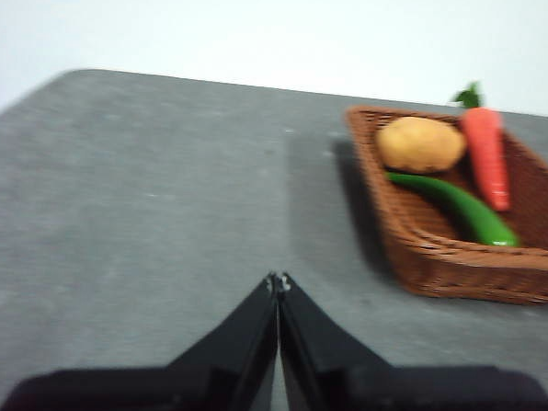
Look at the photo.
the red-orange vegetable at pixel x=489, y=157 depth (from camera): 18 inches
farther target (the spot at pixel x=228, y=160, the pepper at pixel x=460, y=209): the spot at pixel x=228, y=160
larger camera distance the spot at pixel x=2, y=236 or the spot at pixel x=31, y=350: the spot at pixel x=2, y=236
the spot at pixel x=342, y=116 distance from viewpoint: 26 inches
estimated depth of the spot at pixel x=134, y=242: 13 inches
